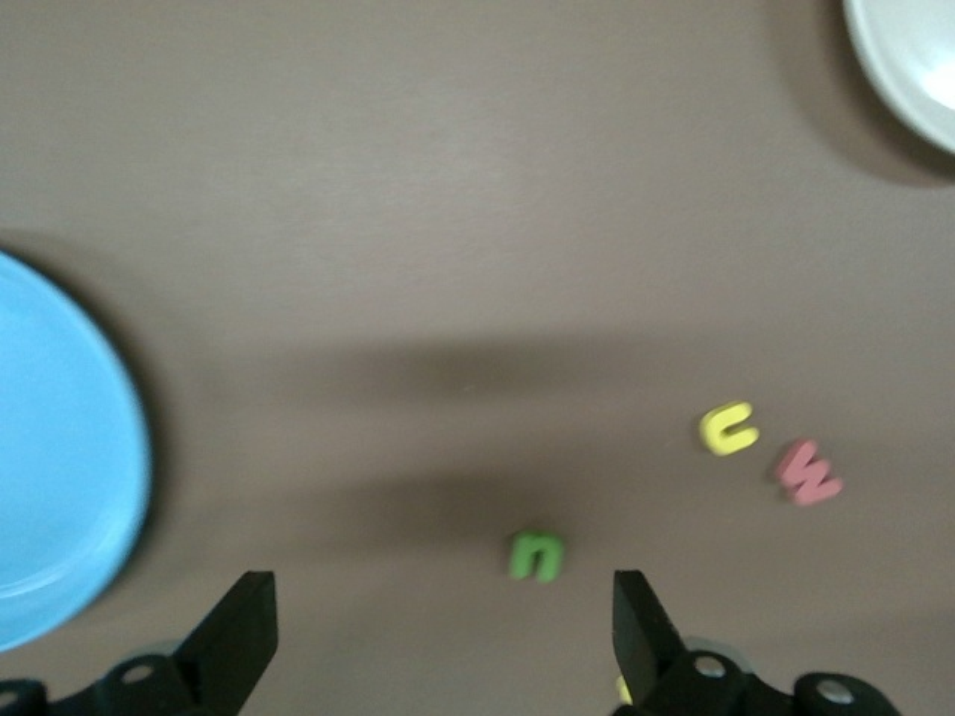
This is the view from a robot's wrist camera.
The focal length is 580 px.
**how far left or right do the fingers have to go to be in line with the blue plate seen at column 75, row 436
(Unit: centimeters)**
From here, 18.2cm to the left.

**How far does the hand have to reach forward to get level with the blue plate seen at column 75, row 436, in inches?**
Estimated 4.3in.

